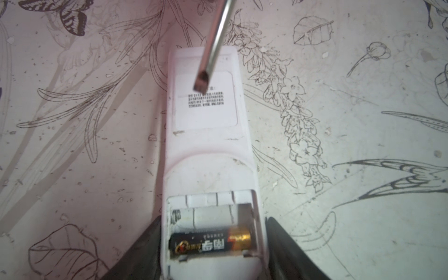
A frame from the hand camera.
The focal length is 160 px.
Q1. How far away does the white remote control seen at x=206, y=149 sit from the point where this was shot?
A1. 9.5 centimetres.

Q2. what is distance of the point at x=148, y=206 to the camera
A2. 10.3 centimetres.

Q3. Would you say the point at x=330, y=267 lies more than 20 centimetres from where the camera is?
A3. No.

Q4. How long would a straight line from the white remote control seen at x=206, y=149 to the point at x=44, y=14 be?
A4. 22.0 centimetres.

